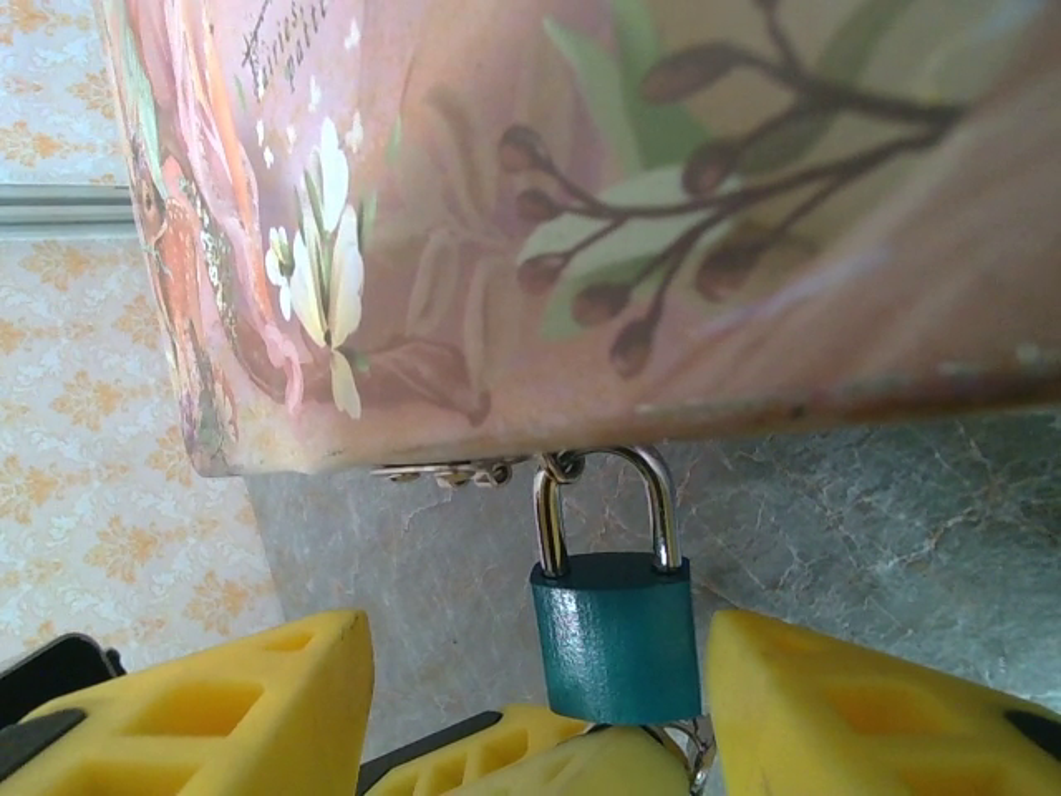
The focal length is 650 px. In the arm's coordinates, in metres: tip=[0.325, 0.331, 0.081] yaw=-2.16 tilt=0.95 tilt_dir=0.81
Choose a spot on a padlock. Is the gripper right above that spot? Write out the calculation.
Padlock: pixel (614, 637)
Where the gripper would land: (581, 616)
Offset right in the image ~ 0.004 m
Offset up in the image ~ -0.003 m
Image right, in the arm's axes = (cos(yaw), sin(yaw)) = (cos(-2.16), sin(-2.16)) = (-0.556, -0.831)
Image up, in the arm's axes = (-sin(yaw), cos(yaw)) = (0.831, -0.556)
Move = offset right * image right + offset up * image up = 0.004 * (-0.556, -0.831) + (-0.003) * (0.831, -0.556) = (-0.005, -0.002) m
Target = tip + move = (0.325, 0.331) + (-0.005, -0.002) = (0.320, 0.329) m
Distance to move = sqrt((-0.005)**2 + (-0.002)**2) = 0.005 m
Lined up (within 0.02 m)? 0.005 < 0.02, so yes
